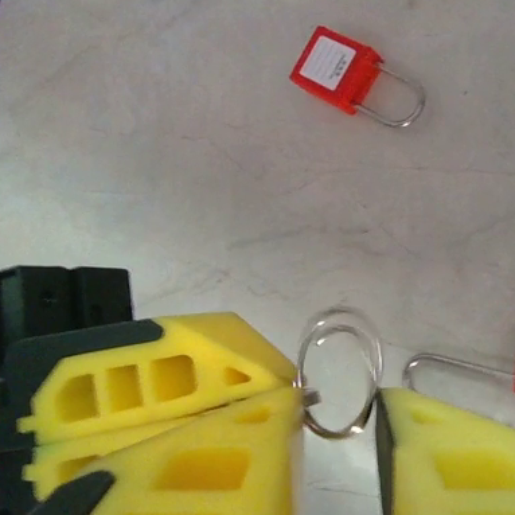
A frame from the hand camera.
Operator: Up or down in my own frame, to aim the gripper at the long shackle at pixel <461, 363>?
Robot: down
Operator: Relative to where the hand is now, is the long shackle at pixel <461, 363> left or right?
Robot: right
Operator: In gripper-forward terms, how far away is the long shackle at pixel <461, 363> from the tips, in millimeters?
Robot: 141
